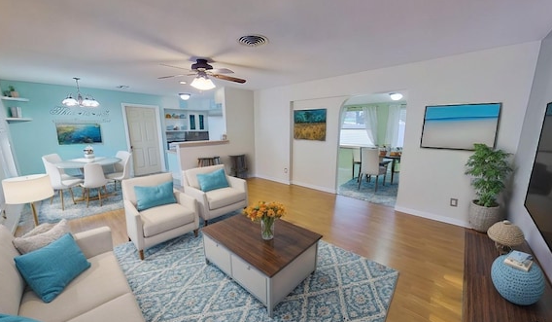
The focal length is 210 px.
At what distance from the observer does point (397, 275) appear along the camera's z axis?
2.05 metres

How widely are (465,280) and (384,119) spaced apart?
237 inches

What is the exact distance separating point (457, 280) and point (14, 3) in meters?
4.37

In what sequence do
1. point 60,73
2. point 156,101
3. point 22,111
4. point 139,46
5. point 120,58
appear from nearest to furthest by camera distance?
point 139,46 → point 120,58 → point 60,73 → point 22,111 → point 156,101

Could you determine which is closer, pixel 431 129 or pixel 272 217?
pixel 272 217

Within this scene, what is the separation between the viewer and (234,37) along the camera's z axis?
7.46 ft

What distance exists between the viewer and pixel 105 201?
162 inches

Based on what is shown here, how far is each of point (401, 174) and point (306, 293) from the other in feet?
8.60

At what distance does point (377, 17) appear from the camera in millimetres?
1849

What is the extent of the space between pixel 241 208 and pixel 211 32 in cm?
243

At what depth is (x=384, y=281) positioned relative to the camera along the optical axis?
1.98m

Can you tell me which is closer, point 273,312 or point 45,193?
point 273,312

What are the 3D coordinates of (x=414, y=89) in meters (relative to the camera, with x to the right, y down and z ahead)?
(2.11, -1.09, 3.19)

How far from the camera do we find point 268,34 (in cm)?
220

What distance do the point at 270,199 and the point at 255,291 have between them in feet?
8.17

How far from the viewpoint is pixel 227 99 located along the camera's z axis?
5.35 m

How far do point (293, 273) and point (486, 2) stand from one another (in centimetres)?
265

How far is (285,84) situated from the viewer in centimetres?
488

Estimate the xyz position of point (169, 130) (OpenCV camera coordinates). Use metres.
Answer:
(-3.59, -1.01, 7.35)

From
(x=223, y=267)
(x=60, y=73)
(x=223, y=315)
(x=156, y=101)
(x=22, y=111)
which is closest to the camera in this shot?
(x=223, y=315)

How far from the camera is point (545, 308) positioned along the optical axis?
1.15 metres

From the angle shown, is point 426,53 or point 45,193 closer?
point 45,193

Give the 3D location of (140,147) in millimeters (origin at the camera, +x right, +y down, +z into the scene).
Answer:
(-3913, -384, 6310)
